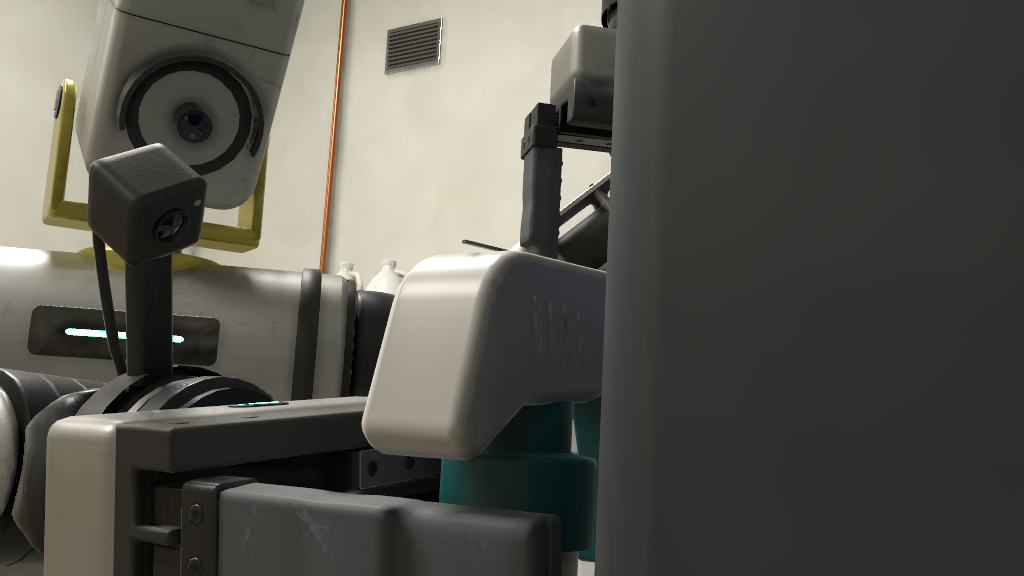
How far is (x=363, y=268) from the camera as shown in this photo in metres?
3.256

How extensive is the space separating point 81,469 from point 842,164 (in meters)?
0.191

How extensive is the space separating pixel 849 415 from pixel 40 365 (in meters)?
0.643

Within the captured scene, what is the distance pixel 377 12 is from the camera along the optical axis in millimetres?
3403

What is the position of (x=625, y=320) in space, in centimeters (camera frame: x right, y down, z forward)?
(1.2, 0.3, 9.9)

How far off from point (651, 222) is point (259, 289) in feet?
2.001

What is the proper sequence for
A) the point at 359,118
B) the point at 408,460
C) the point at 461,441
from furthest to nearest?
the point at 359,118 > the point at 408,460 > the point at 461,441

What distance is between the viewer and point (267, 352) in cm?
65.7

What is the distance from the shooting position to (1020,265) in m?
0.078

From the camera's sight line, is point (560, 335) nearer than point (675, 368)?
No

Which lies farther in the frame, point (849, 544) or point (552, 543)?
point (552, 543)

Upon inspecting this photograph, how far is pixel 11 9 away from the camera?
123.96 inches

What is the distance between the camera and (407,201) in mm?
3195

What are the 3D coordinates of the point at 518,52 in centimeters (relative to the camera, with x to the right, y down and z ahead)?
(2.1, -74.9, 304.0)

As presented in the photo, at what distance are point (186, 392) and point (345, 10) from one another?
11.130 ft

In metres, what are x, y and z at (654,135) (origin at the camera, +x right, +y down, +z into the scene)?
(0.015, -0.016, 0.099)

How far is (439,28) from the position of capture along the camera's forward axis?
3.224m

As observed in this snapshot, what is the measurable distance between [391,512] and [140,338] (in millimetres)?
130

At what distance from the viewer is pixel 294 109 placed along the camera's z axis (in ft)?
11.676

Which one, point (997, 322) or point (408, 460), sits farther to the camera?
point (408, 460)

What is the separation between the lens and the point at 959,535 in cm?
7.7

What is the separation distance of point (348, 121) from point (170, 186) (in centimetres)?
322.7

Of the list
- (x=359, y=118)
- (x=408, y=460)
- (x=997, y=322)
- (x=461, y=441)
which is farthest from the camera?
(x=359, y=118)
